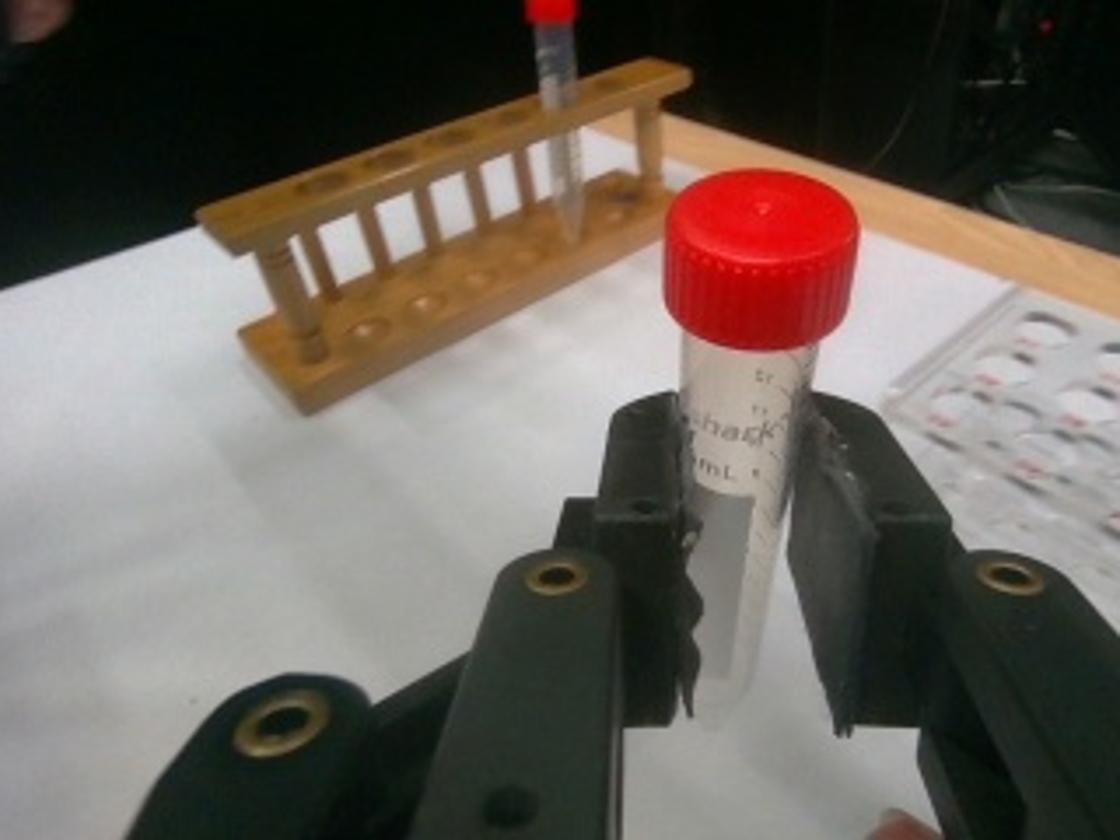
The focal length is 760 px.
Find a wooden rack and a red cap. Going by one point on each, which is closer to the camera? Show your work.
Wooden rack: pixel (351, 327), depth ≈ 35.2 cm
Red cap: pixel (761, 225), depth ≈ 6.6 cm
Comparison: 6.6 < 35.2
Answer: red cap
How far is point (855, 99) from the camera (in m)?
1.47
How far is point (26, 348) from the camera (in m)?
0.38
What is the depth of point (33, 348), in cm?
37.9
